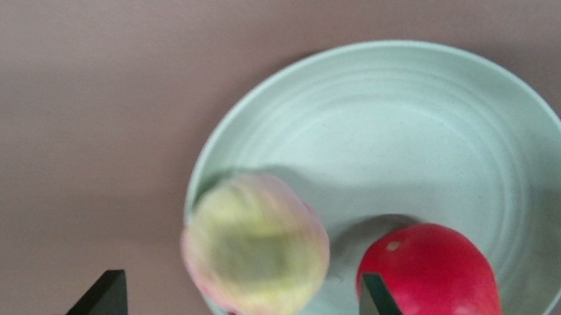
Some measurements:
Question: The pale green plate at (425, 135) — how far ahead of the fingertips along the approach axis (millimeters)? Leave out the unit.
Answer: 79

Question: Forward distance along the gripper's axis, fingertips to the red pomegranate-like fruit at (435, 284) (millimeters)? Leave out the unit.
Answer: 30

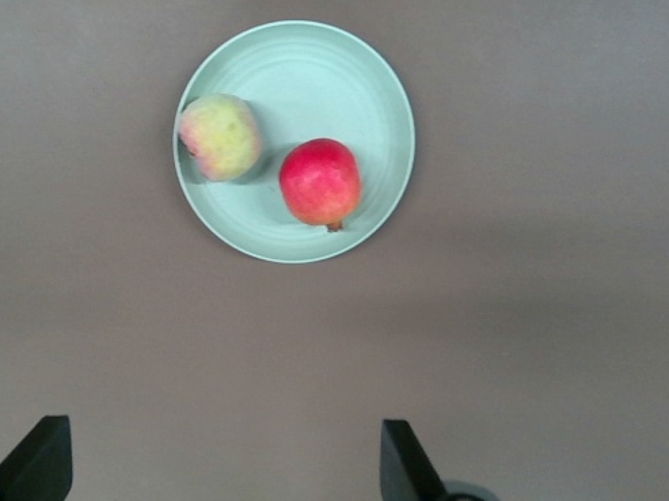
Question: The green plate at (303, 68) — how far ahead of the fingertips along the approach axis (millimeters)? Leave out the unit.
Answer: 355

